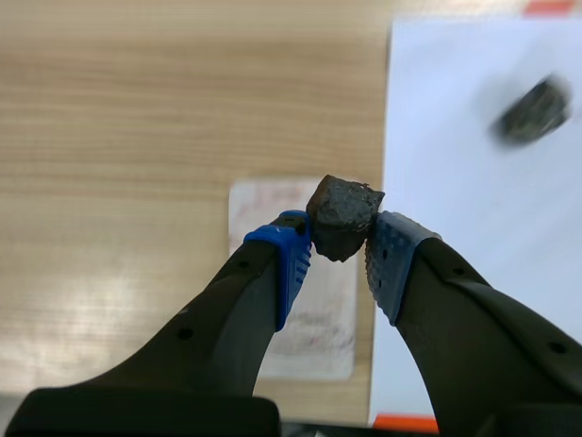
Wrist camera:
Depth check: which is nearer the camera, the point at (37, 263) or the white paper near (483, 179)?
The white paper near (483, 179).
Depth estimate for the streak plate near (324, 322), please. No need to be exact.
18 cm.
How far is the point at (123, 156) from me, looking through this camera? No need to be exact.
19 cm.
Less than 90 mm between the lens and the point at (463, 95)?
No.
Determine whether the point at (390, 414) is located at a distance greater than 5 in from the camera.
Yes.
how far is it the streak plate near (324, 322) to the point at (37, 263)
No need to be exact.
16 cm.
